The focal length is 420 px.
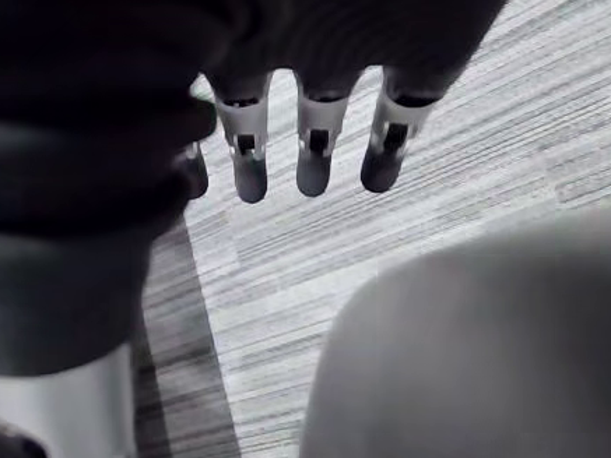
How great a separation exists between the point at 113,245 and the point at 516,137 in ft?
1.894

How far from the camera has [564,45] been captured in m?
0.536

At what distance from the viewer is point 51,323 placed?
0.060 meters

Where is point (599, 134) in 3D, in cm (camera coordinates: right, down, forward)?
(33.3, -10.6, 50.9)

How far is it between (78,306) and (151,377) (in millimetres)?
758

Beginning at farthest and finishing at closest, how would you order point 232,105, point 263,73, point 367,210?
point 367,210 → point 232,105 → point 263,73

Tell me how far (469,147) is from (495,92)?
0.243 ft

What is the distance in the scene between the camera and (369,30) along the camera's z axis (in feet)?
0.264

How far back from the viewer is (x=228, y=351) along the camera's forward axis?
0.679 metres

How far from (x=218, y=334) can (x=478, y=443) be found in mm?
594

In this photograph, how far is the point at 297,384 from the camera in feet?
2.062

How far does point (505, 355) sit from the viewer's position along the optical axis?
0.173m

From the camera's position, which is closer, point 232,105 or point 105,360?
point 105,360

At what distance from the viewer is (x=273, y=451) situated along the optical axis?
631mm

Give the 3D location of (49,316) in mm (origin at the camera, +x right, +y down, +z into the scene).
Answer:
(-38, 13, 59)

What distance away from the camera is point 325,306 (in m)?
0.626

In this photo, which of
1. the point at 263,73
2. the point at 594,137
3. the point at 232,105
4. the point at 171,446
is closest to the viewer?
the point at 263,73

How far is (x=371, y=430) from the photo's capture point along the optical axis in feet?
0.540

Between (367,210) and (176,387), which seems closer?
(367,210)

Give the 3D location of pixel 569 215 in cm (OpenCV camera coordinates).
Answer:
(30.6, -1.4, 51.4)

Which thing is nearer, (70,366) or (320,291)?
(70,366)

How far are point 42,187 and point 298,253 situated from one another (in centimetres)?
60.4

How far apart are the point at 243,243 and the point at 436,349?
52.2 centimetres
